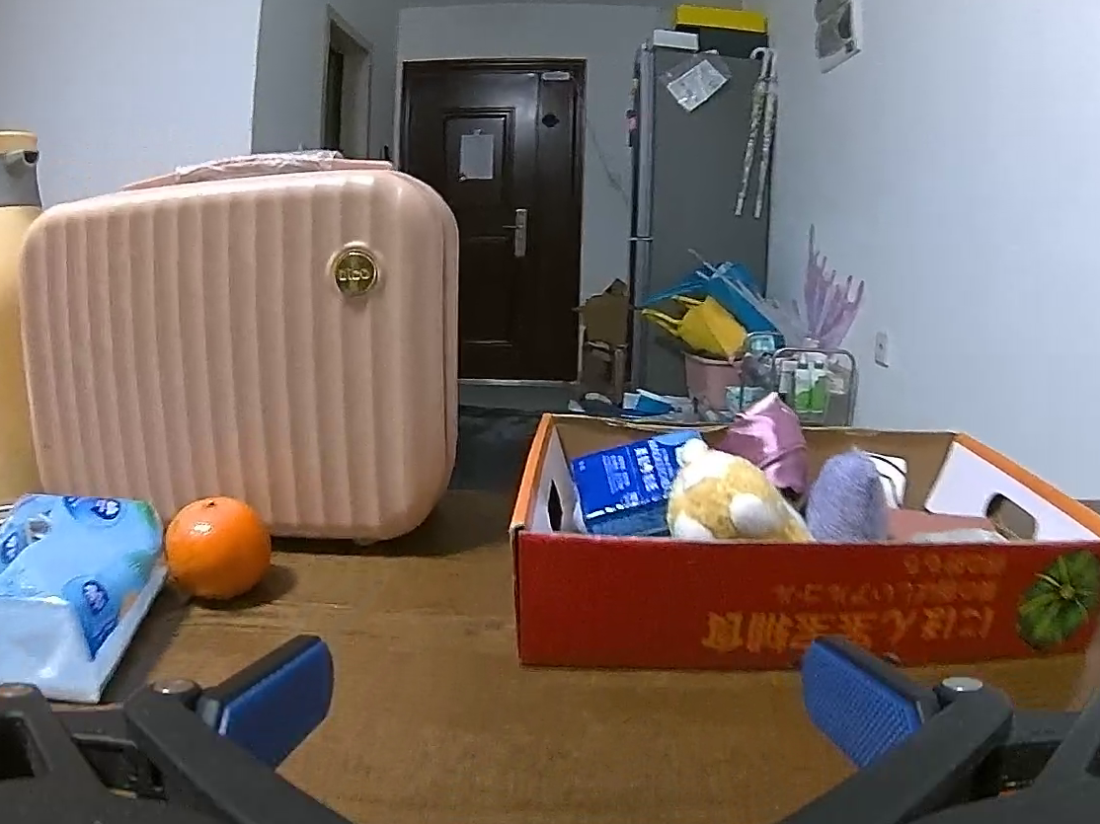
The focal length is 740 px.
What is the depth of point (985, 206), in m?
1.244
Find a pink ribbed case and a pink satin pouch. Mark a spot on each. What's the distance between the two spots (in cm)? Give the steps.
Pink ribbed case: at (239, 355), depth ≈ 41.0 cm
Pink satin pouch: at (767, 439), depth ≈ 41.5 cm
Difference across the image ≈ 31.6 cm
Depth difference = 41.5 - 41.0 = 0.5 cm
Total distance = √(difference across the image² + depth difference²) = √(31.6² + 0.5²) = 31.6 cm
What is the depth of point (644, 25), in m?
4.098
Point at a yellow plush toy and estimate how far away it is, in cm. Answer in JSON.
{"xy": [733, 503], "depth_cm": 32.9}
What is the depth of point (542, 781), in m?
0.263
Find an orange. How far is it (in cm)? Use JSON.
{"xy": [216, 533], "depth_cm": 37.2}
